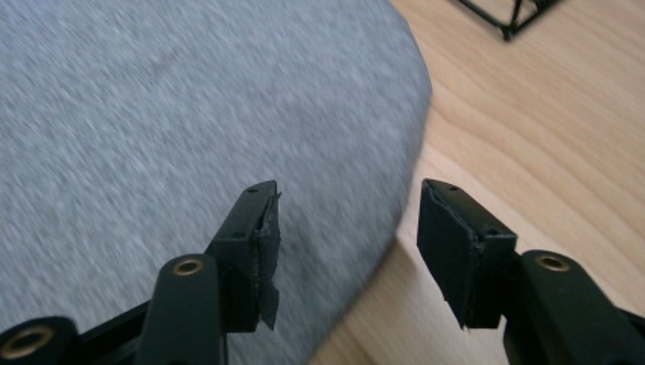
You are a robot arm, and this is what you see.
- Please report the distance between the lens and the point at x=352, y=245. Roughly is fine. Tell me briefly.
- From where the picture was taken, the point at x=352, y=245 is about 4 inches away.
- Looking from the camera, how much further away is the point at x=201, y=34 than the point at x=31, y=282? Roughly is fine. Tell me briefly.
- Relative to the point at x=31, y=282, the point at x=201, y=34 is further back by 2 inches.
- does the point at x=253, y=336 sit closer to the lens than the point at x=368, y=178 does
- yep
